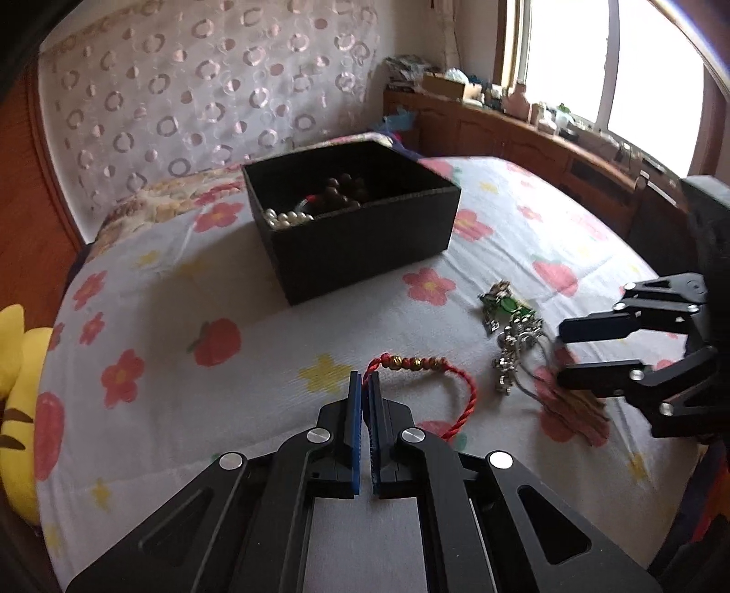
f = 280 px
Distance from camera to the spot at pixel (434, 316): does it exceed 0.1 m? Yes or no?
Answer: Yes.
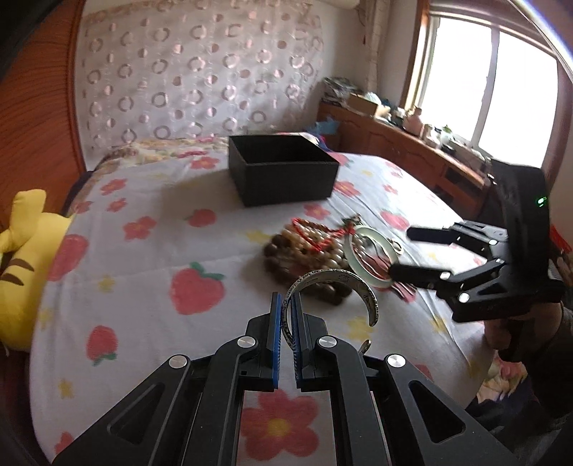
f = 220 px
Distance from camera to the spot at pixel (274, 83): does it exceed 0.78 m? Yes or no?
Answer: Yes.
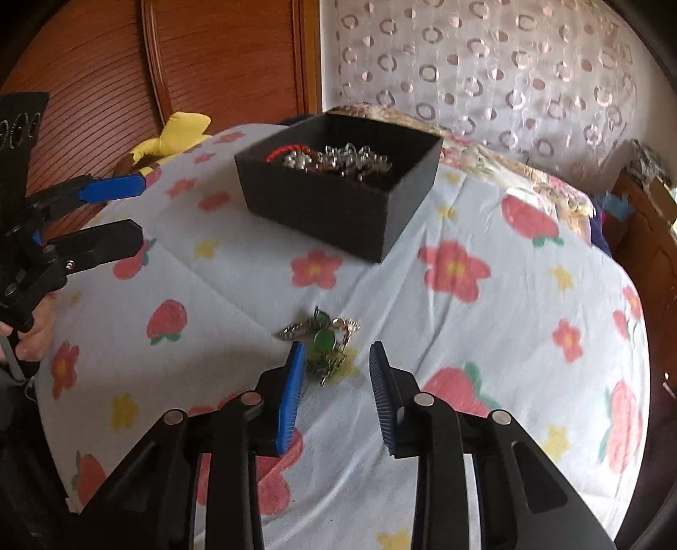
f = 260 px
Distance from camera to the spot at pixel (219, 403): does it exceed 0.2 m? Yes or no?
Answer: No.
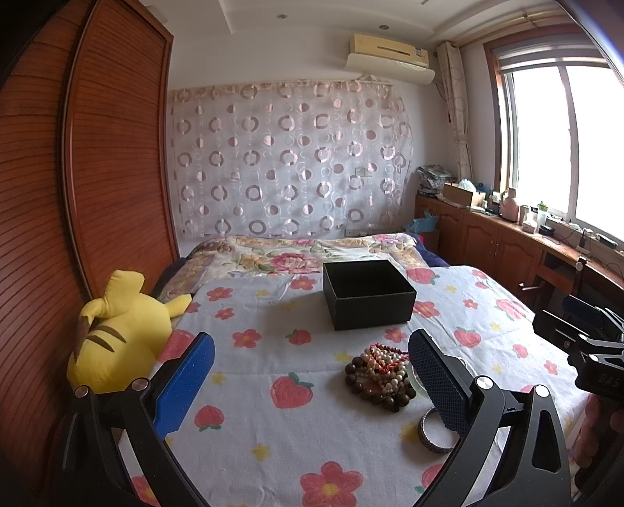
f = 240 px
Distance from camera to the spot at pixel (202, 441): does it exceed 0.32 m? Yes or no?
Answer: No.
